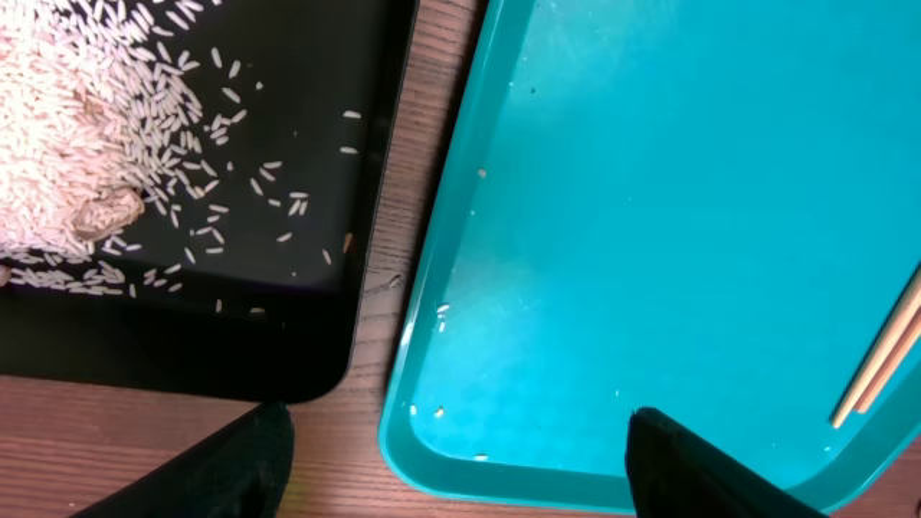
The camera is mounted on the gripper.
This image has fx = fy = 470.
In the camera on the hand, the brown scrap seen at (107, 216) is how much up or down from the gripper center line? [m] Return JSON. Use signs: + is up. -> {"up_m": 0.010}
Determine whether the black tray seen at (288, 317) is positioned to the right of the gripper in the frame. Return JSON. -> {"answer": false}
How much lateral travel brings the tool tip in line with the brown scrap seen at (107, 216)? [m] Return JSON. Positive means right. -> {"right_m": -0.135}
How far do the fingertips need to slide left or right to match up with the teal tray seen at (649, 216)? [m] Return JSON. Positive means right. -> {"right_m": 0.082}
